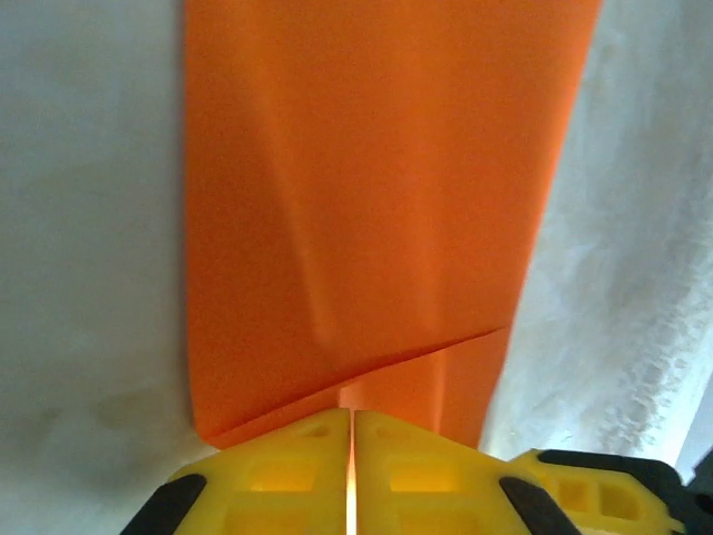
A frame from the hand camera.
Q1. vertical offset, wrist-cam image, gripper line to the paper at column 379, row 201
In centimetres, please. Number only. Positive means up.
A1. 4.7

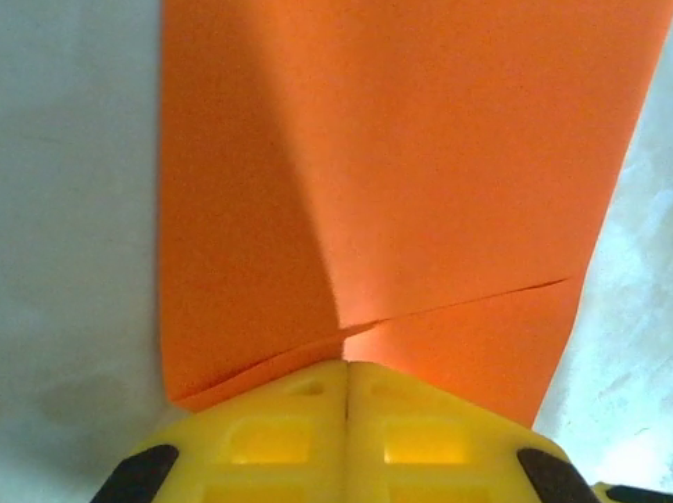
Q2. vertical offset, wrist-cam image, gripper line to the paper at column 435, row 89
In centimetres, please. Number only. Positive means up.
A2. 4.8

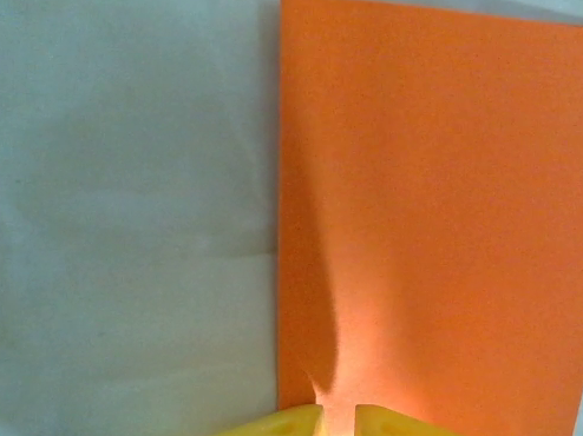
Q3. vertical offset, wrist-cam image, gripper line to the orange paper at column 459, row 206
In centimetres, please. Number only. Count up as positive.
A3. 4.1

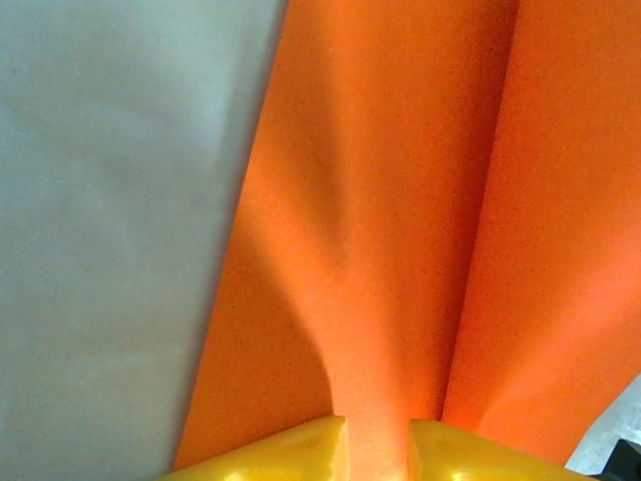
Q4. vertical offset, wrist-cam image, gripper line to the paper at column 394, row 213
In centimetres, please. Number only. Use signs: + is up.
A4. 4.3

